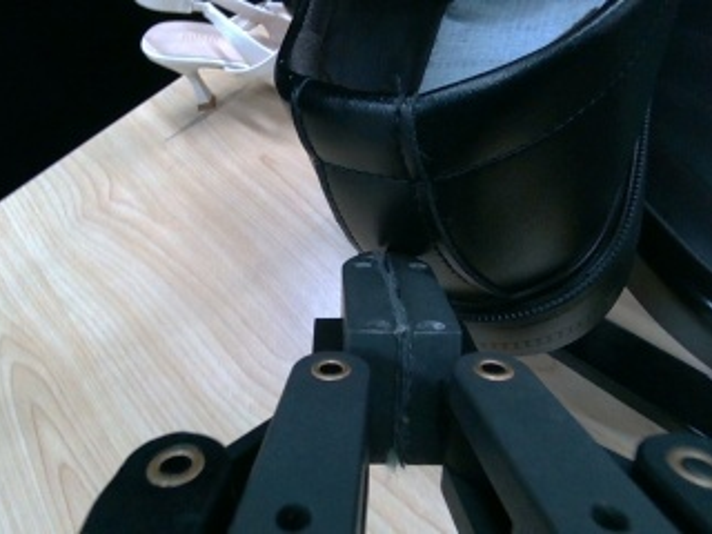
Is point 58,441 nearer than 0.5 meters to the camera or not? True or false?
True
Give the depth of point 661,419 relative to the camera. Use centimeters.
About 21.8 centimeters.
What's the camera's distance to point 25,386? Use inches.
Estimated at 11.7 inches.
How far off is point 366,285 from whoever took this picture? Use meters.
About 0.095 meters from the camera.
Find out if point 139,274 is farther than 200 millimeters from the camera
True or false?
True
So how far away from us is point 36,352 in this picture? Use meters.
Depth: 0.311 meters.
